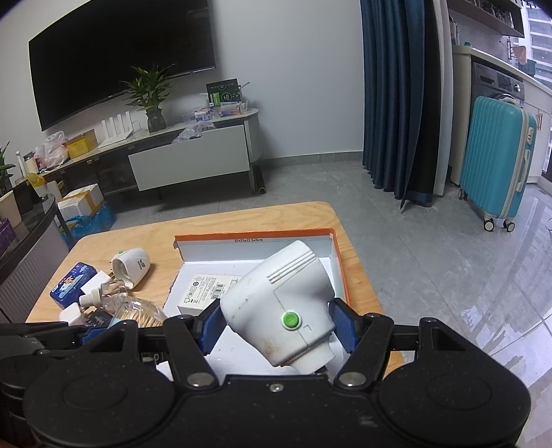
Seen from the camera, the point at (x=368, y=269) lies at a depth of 86.9 centimetres.
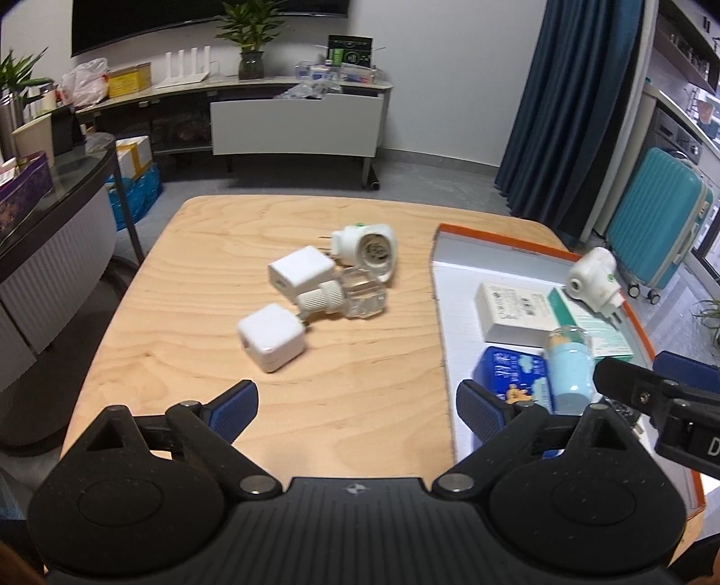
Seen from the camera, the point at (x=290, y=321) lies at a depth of 24.8 centimetres.
